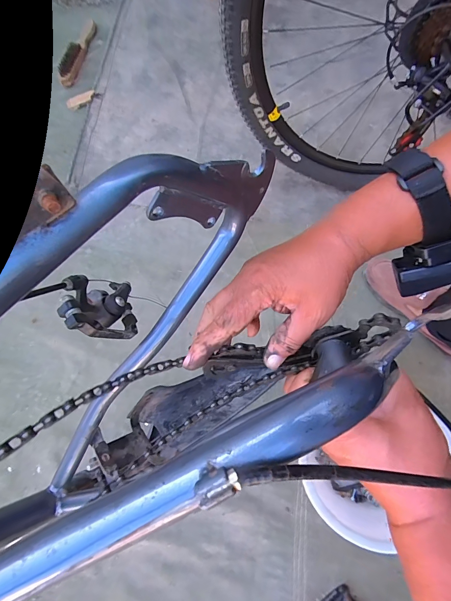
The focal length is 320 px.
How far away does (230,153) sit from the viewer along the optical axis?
842mm

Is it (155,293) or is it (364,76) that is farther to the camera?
(364,76)

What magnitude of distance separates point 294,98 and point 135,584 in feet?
3.803

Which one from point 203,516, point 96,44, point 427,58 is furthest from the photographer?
point 96,44

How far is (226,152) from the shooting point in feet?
2.766

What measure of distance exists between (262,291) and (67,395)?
59.6 cm

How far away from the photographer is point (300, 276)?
243 mm

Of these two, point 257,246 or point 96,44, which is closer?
point 257,246

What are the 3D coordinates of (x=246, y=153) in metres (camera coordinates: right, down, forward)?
(0.055, -0.391, 0.850)

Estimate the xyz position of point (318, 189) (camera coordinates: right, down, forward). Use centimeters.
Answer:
(22.6, -27.2, 77.9)

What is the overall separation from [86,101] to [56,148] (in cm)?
16.0

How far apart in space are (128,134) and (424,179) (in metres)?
0.841

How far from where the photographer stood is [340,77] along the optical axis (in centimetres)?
85.6

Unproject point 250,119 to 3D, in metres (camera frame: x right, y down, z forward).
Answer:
(0.047, -0.338, 0.595)

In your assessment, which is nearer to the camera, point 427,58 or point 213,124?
point 427,58

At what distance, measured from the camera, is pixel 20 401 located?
2.192 ft

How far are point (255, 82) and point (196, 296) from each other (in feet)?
1.475

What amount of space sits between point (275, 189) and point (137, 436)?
24.58 inches

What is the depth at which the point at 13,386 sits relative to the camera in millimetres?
665

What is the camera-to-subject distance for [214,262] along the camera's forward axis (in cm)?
27.2

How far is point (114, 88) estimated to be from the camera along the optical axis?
0.917 m

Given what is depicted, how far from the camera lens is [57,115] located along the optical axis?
885mm

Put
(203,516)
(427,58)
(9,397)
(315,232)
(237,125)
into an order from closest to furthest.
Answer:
(315,232) → (427,58) → (203,516) → (9,397) → (237,125)
